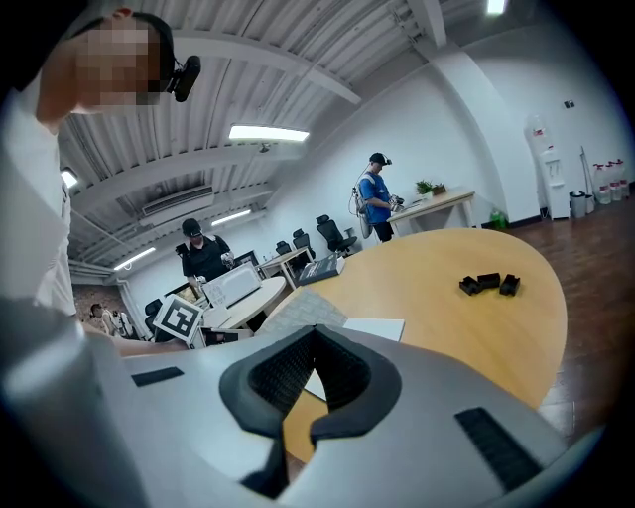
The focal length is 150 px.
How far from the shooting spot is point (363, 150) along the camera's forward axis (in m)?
2.330

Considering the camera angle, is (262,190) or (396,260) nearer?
(396,260)

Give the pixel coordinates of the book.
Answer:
(328, 319)

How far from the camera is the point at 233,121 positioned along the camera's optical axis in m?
1.623

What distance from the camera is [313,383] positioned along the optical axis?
0.778ft

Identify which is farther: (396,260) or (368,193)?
(368,193)

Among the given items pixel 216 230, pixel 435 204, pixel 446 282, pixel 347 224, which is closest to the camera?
pixel 446 282

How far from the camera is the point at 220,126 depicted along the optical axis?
5.186 ft

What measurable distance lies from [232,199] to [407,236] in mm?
4109

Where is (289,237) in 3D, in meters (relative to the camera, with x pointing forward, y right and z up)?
(4.984, -0.891, 0.469)

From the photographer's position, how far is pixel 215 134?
1666mm

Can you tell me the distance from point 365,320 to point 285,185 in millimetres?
4300

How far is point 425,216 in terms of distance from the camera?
2.147 meters

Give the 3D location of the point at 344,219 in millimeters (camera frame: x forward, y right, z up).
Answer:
(3285, 651, 713)

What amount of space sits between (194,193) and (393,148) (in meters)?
3.669

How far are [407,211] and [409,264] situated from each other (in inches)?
56.01

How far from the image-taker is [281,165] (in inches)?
146.99

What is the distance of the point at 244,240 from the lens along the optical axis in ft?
17.244
